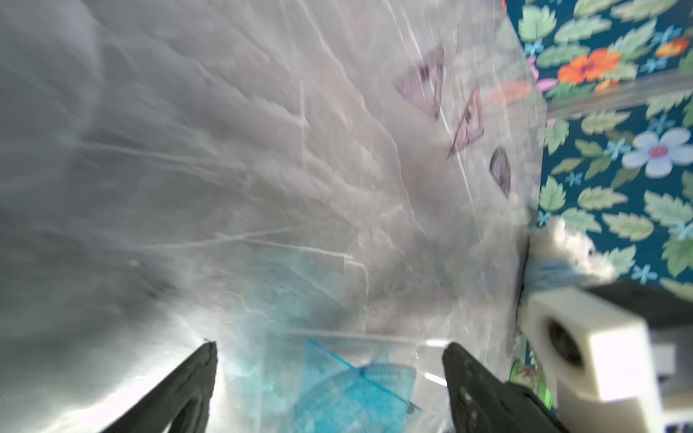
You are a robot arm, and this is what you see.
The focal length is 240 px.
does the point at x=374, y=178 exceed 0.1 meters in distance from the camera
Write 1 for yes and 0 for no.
1
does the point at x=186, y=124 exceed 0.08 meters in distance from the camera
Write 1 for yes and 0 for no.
1
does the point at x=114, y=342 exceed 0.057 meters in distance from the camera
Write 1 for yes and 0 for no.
1
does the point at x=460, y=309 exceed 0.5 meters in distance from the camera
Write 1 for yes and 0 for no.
0
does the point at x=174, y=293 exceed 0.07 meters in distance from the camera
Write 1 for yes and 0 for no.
1
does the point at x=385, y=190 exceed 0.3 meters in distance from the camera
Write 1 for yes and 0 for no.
0
